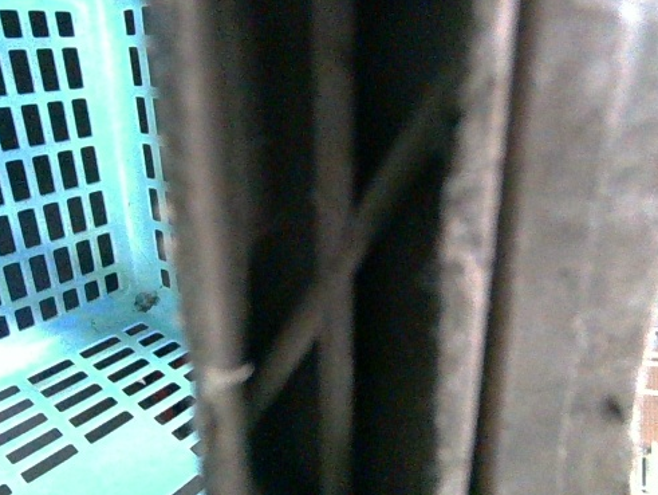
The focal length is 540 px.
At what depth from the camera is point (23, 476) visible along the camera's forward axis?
24.2cm

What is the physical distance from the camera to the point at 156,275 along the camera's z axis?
1.135ft

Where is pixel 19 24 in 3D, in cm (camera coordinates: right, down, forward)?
(-15.2, -10.9, 26.2)

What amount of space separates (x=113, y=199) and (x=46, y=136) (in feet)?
0.177

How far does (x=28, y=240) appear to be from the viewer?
0.965 feet

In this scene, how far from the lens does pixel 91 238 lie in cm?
32.3

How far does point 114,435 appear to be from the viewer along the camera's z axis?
0.862 feet

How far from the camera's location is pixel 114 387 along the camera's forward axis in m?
0.293

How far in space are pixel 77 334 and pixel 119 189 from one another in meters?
0.091

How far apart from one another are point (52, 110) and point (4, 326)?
0.120m

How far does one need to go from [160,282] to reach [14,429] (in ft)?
0.376

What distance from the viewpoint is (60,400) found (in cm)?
28.5

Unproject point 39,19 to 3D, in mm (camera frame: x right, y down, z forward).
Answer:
(-145, -114, 268)

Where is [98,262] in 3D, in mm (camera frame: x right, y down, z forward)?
(-141, 9, 330)

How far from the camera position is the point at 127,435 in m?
0.263

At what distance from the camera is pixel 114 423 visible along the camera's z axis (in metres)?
0.270
